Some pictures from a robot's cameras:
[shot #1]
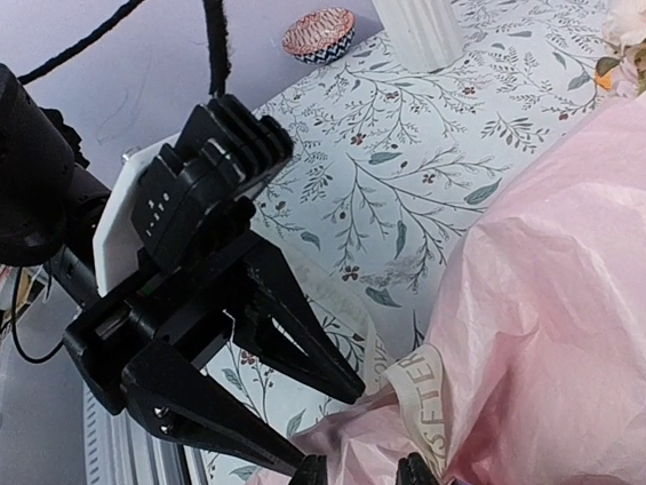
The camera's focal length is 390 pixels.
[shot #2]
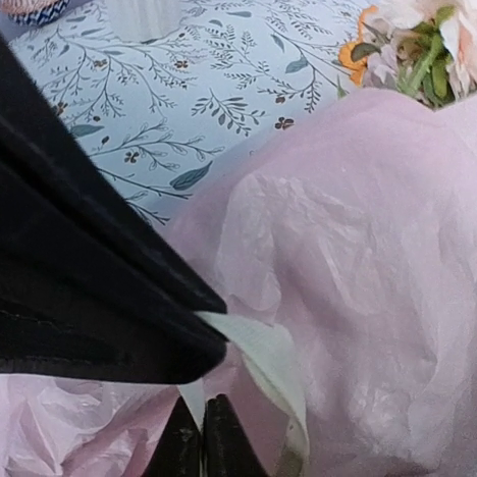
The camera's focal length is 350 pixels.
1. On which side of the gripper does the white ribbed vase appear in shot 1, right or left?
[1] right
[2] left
[1]
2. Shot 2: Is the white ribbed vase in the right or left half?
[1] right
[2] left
[2]
